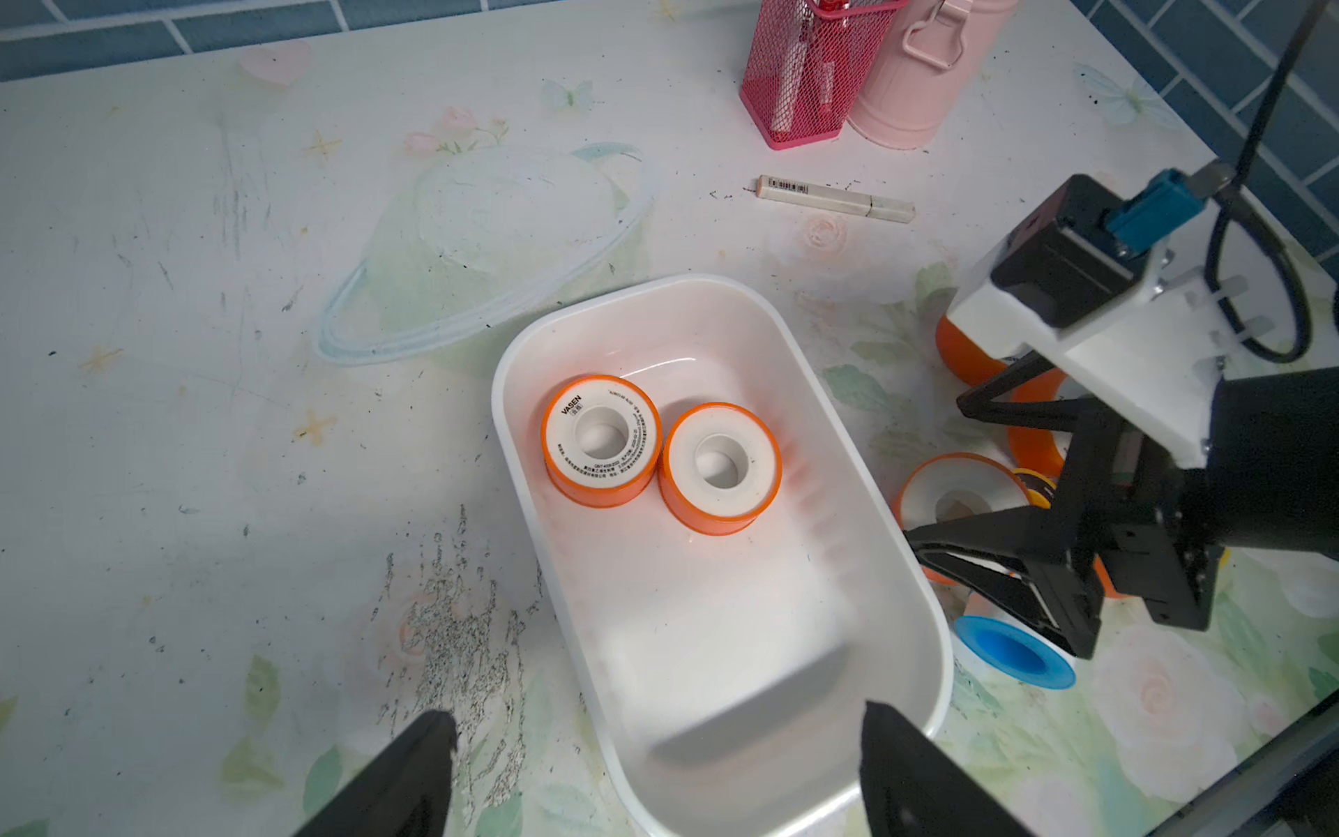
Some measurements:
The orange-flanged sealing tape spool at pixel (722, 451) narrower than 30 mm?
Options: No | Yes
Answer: No
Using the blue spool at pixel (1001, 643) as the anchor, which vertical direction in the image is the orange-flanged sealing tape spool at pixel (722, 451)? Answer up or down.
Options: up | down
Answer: up
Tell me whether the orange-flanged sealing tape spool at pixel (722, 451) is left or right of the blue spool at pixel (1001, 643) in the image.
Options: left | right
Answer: left
